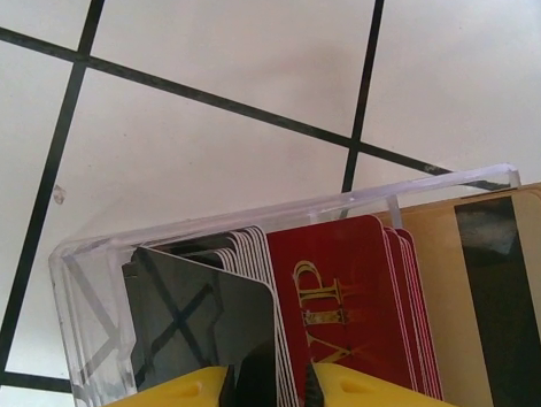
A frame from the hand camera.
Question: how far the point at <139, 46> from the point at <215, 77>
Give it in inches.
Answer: 1 inch

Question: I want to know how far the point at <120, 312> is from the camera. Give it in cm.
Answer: 14 centimetres

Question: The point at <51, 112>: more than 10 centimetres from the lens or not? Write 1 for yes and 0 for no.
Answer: 1

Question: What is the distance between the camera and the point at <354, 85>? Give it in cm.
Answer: 18 centimetres

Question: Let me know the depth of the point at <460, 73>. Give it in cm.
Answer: 19 centimetres

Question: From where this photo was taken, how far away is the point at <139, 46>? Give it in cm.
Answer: 15 centimetres

